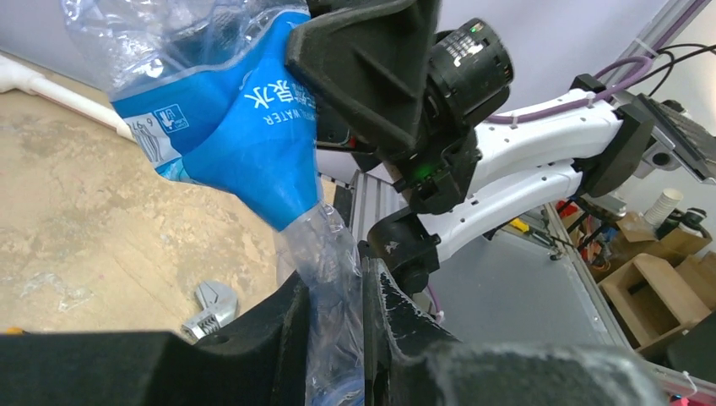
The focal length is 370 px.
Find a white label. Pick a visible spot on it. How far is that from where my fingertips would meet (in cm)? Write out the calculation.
Where the fingertips would meet: pixel (344, 265), depth ≈ 14.8 cm
White label: pixel (148, 131), depth ≈ 10.1 cm
Ahead = object depth - fingertip depth = 10.1 - 14.8 = -4.7 cm
Right of the fingertips ≈ -5.3 cm
Down from the fingertips ≈ -4.5 cm
Distance = √(ahead² + right² + down²) = √((-4.7)² + (-5.3)² + (-4.5)²) = 8.4 cm
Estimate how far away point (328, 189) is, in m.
0.681
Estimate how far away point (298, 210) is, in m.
0.104
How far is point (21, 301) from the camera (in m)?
0.343
